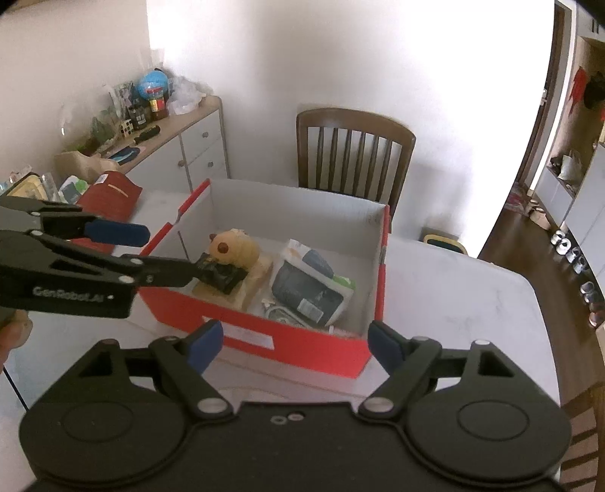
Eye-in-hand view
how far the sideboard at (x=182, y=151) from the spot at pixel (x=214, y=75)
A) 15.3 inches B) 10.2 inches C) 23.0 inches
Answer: A
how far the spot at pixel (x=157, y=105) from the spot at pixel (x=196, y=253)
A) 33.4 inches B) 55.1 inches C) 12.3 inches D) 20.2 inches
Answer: A
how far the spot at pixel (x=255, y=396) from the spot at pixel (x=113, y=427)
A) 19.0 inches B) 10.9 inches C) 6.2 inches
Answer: B
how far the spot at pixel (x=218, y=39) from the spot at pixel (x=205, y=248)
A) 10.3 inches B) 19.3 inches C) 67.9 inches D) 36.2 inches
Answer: D
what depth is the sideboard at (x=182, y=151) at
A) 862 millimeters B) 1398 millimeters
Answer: A
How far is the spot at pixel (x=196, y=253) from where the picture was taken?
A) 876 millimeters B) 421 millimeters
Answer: B
